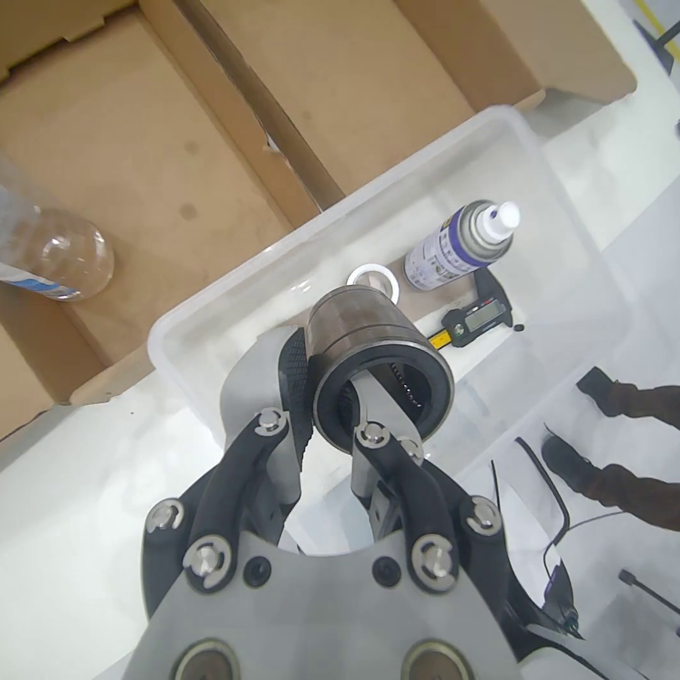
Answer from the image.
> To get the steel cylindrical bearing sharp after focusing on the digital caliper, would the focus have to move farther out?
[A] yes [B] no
[B]
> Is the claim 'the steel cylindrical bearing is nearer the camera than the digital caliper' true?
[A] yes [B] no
[A]
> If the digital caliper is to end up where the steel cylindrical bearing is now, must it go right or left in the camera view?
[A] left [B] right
[A]
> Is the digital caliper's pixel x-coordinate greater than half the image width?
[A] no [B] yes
[B]
